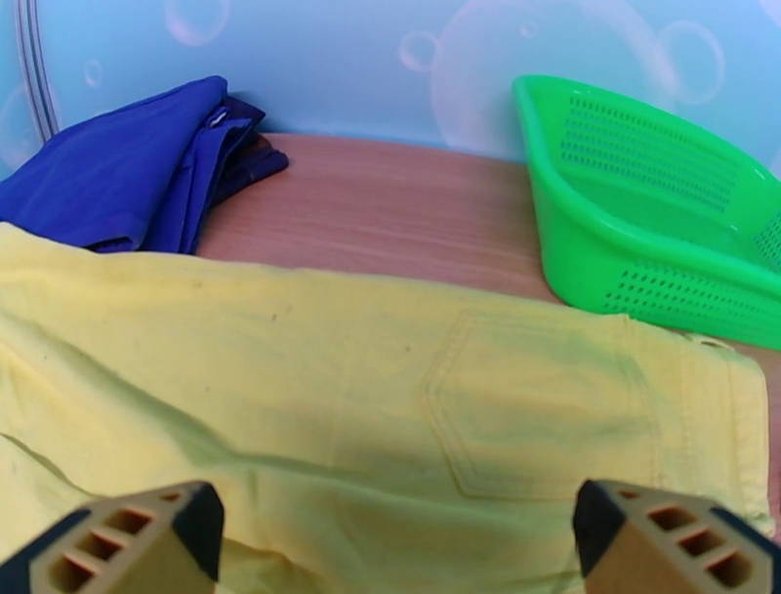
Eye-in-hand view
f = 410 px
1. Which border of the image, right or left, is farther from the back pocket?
left
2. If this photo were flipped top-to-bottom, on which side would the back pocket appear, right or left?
right
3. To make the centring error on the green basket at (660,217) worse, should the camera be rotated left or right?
left
